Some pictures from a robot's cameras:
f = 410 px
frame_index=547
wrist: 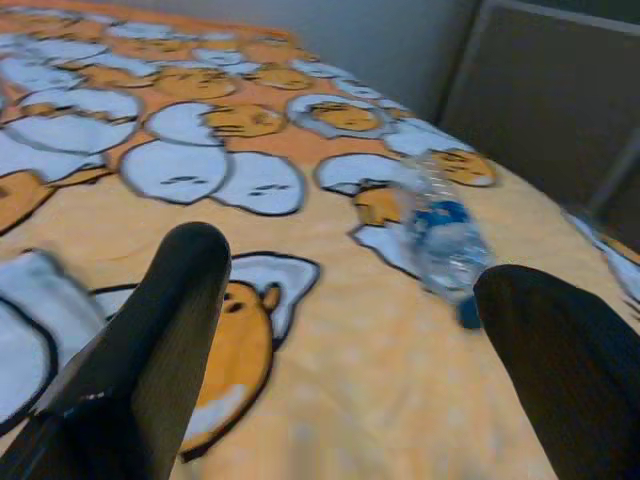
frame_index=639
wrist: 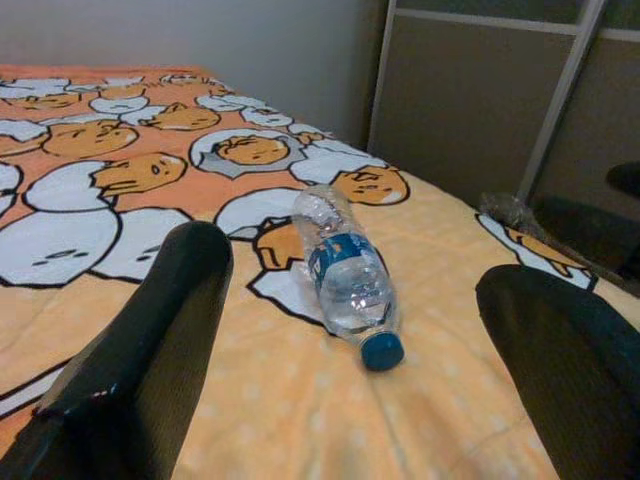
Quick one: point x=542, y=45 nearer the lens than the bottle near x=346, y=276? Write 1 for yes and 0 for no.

0

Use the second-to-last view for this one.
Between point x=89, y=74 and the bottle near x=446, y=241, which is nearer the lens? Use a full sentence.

Of the bottle near x=446, y=241 and point x=89, y=74, the lower depth value goes to the bottle near x=446, y=241.

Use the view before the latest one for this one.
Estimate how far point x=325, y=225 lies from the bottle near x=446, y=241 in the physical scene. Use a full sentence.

The real-world distance between the bottle near x=446, y=241 and point x=325, y=225 is approximately 112 mm.

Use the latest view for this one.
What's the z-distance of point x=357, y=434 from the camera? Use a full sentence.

From where the picture was taken, point x=357, y=434 is about 252 mm away.

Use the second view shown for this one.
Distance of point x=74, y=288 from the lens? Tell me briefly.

Point x=74, y=288 is at a depth of 337 mm.

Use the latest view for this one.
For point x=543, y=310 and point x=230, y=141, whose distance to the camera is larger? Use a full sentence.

Checking point x=543, y=310 against point x=230, y=141, the farther from the camera turns out to be point x=230, y=141.

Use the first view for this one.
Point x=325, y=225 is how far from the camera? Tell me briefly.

Point x=325, y=225 sits 388 mm from the camera.

